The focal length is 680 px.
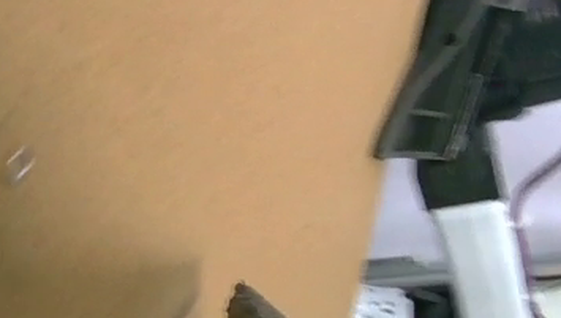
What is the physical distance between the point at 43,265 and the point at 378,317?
1.961 ft

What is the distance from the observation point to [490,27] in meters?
0.418

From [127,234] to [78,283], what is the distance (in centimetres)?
1.7

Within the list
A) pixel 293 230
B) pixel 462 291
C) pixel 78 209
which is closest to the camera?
pixel 78 209

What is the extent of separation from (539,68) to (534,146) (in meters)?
0.433

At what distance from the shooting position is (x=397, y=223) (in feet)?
3.118

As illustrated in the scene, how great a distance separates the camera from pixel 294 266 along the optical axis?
24.3cm

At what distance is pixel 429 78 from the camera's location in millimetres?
377

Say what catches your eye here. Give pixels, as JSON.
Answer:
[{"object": "board", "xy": [144, 38]}]

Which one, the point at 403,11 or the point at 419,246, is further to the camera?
the point at 419,246

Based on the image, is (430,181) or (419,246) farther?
(419,246)

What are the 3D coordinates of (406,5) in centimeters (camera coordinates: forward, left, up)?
(33.2, -5.5, 6.9)

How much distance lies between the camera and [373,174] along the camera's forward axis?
34.5 centimetres

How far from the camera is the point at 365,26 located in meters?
0.274

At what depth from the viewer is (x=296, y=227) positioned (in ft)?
0.770

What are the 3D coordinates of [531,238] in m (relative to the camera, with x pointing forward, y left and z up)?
(0.948, -0.317, -0.104)

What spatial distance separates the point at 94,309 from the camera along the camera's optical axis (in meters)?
0.122

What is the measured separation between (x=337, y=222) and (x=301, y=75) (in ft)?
0.292
